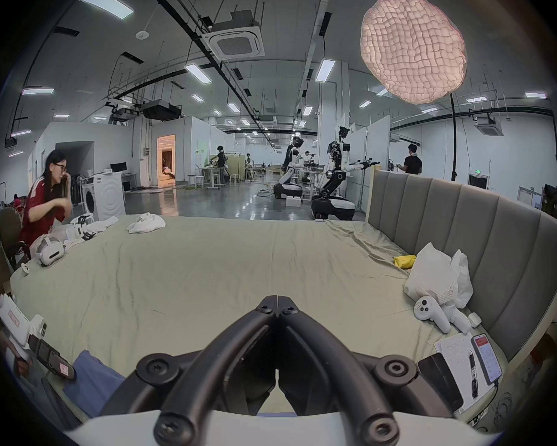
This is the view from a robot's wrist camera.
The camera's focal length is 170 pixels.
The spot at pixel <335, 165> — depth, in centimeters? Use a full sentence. From the viewpoint of this photo, the spot at pixel <335, 165> is 255.3 centimeters away.
